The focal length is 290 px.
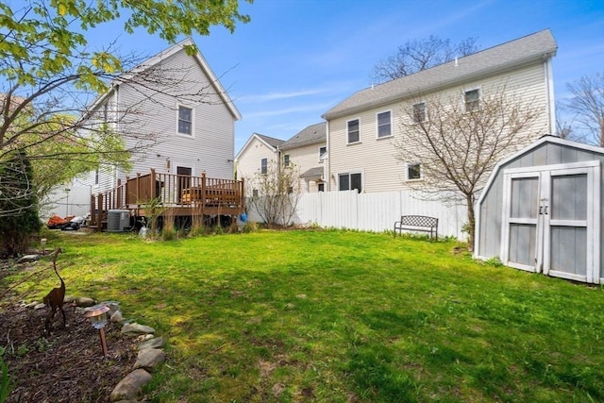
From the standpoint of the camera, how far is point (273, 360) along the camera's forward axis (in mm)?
2248

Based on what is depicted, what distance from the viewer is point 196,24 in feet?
10.4

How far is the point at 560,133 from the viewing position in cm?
1692

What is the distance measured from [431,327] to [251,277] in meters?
2.72

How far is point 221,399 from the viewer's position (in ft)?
5.88

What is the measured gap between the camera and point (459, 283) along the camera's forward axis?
434 cm

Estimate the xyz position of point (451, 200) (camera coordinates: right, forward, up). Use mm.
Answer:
(4817, 9180, 30)

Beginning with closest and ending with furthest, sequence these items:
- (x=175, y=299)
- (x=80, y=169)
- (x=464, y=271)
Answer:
(x=175, y=299), (x=464, y=271), (x=80, y=169)

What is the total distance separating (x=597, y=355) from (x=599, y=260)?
110 inches

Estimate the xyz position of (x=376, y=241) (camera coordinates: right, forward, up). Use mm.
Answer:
(2252, 8664, -1205)

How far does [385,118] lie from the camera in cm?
1358

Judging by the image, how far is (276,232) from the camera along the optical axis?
432 inches

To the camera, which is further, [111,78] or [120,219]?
[120,219]

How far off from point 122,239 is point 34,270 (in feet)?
13.7

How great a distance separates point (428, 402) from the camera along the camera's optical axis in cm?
178

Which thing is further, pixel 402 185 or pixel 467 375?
pixel 402 185

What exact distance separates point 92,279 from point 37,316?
5.20 ft

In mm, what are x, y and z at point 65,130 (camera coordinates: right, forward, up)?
(-2075, 2502, 621)

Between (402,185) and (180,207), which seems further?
(402,185)

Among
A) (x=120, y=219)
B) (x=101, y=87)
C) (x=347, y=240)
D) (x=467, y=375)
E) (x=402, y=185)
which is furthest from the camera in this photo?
(x=402, y=185)

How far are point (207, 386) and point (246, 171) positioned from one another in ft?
81.1

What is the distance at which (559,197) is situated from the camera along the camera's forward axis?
4688 millimetres

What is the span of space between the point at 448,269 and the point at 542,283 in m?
1.32
